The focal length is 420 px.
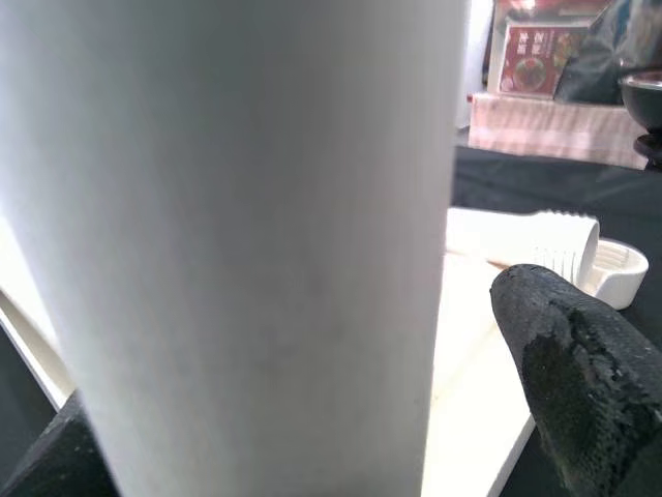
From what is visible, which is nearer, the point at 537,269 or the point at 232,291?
the point at 232,291

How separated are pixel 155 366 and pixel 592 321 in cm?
6.8

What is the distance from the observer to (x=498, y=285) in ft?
0.328

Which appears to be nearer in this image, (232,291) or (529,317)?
(232,291)

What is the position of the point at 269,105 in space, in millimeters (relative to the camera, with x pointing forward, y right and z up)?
(43, -6, 15)

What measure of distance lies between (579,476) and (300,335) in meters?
0.047

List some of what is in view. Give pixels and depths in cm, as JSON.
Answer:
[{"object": "leg", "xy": [259, 237], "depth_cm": 4.7}]

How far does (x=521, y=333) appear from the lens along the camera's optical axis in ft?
0.271

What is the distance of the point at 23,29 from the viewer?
0.051 meters

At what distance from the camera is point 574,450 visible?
0.062m

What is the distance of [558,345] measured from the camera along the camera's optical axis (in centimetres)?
7.0

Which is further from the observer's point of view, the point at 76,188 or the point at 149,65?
the point at 76,188

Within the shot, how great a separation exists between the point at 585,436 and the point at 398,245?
0.041m

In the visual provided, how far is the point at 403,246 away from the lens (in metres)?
0.051

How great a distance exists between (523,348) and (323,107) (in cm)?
6.4

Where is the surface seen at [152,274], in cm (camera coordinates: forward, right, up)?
(4.9, -2.1, -0.3)

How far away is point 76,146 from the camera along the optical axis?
7.5cm

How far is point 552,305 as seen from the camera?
0.248 feet
